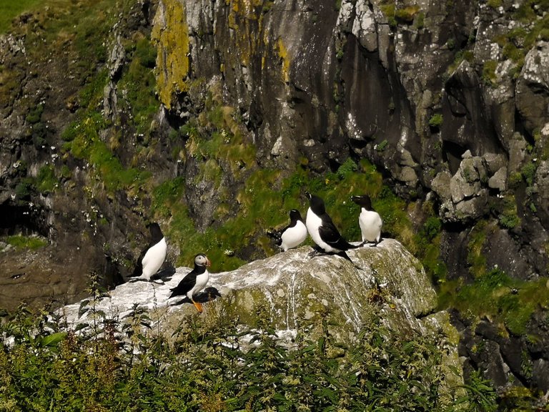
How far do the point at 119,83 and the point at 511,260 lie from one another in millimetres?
23042

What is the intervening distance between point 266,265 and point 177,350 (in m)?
8.78

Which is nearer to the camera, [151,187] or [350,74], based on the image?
[350,74]

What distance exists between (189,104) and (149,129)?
12.1ft

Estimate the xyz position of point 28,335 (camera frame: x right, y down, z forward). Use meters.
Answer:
(-2.63, 1.39, 7.99)

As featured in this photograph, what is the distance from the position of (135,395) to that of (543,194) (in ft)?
40.9

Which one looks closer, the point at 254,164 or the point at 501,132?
the point at 501,132

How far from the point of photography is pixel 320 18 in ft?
81.3

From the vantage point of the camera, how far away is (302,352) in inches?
303

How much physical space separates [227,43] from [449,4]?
392 inches

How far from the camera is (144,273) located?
696 inches

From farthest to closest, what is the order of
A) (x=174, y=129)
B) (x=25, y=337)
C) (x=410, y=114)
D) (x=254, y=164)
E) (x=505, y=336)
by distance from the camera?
(x=174, y=129) > (x=254, y=164) > (x=410, y=114) > (x=505, y=336) > (x=25, y=337)

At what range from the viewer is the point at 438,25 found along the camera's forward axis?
20.8m

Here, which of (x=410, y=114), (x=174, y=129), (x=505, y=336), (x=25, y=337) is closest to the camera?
(x=25, y=337)

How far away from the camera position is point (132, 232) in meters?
32.0

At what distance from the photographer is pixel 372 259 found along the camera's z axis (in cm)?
1845

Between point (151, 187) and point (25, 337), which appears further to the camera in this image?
point (151, 187)

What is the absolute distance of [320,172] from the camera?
951 inches

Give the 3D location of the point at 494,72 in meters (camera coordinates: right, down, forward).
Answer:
(5.50, -3.34, 18.72)

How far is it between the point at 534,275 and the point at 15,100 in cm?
3015

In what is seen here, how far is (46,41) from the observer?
4053cm

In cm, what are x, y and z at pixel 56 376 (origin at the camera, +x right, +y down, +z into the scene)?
(-222, 174, 763)

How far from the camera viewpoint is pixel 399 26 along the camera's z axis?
21.1 meters
